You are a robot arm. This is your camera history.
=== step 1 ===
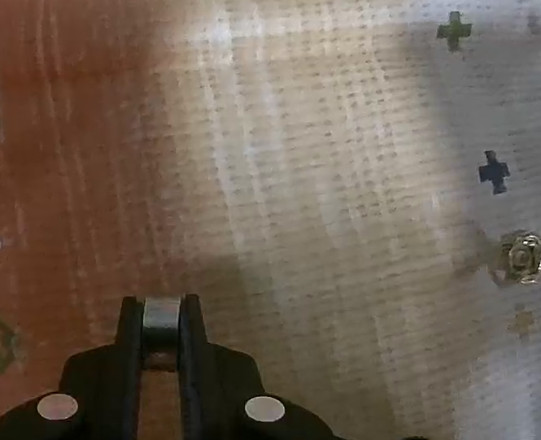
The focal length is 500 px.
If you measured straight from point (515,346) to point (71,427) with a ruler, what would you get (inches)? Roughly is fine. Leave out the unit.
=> 6
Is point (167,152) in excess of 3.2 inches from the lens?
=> Yes
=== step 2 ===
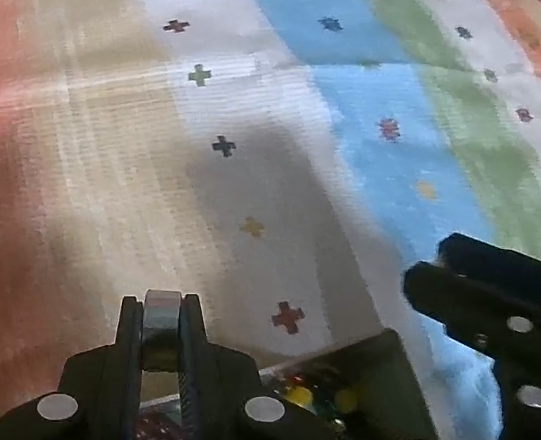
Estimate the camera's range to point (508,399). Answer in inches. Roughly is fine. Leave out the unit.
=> 4
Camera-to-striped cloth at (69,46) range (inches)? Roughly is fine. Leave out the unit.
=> 13
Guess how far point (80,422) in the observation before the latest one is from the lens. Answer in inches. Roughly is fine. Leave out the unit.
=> 3
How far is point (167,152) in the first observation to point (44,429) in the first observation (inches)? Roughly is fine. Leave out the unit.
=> 4
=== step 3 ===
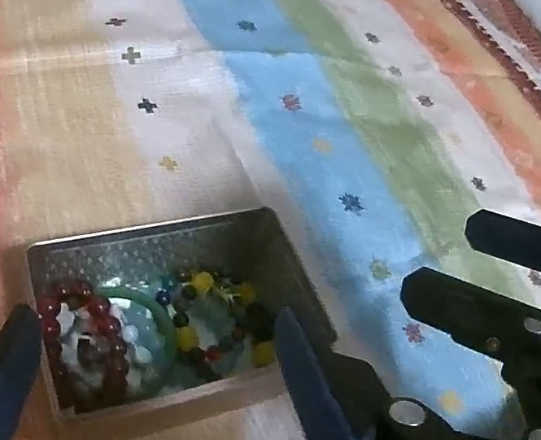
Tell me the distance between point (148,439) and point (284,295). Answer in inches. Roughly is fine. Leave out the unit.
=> 4
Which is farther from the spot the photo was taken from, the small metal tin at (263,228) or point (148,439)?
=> small metal tin at (263,228)
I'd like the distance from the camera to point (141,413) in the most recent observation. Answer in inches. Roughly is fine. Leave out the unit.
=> 8
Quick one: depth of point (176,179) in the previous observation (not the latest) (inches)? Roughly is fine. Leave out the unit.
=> 12
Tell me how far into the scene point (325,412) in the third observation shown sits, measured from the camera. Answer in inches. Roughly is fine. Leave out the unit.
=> 3
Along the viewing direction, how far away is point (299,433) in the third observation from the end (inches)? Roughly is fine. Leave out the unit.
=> 3
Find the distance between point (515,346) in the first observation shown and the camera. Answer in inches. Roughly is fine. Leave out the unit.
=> 7
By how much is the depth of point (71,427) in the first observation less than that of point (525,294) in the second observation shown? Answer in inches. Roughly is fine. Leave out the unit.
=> 3
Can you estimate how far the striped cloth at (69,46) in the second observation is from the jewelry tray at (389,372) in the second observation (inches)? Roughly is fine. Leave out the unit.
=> 12
